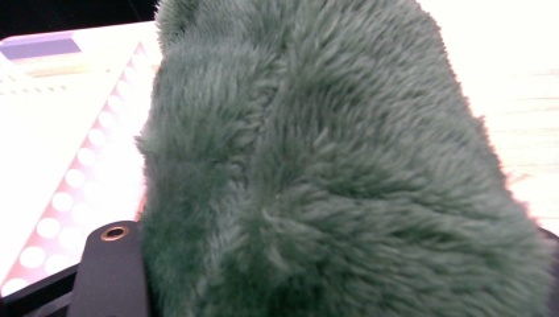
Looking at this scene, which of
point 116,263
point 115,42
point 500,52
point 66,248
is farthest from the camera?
point 500,52

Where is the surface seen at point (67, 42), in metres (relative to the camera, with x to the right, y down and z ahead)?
(-0.174, -0.095, 0.234)

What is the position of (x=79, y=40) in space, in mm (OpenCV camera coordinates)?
(-162, -96, 231)

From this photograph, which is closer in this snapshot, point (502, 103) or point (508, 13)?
point (502, 103)

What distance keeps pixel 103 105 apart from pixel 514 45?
336 mm

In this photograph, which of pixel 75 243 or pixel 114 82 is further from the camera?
pixel 114 82

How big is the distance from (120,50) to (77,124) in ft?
0.360

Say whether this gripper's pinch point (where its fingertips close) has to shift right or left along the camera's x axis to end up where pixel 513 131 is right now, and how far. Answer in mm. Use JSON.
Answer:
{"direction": "right", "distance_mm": 162}

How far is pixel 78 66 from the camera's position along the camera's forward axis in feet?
0.828

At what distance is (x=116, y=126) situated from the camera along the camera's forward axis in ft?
0.646

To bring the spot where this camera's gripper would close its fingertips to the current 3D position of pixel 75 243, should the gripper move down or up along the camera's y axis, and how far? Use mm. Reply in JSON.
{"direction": "down", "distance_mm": 44}

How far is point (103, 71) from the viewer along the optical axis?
25.3cm

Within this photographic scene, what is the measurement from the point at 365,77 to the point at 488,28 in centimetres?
30.0

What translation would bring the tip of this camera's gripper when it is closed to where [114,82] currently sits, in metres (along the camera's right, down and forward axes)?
(-0.119, -0.057, 0.079)

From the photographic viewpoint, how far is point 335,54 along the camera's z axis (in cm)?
5.9

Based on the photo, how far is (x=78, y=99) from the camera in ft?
0.927

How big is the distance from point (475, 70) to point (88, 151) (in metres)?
0.303

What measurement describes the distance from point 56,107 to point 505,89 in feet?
1.371

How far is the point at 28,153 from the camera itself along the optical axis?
266 millimetres

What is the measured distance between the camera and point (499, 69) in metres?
0.241

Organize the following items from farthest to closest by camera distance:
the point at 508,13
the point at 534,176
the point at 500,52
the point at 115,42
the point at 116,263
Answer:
the point at 508,13, the point at 500,52, the point at 115,42, the point at 534,176, the point at 116,263

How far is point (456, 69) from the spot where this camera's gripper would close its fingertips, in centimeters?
21.9

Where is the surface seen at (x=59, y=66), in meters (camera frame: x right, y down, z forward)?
(-0.196, -0.082, 0.255)

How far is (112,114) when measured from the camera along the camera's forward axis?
19.2 centimetres

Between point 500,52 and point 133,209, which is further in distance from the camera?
point 500,52

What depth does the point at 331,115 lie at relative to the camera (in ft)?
0.192
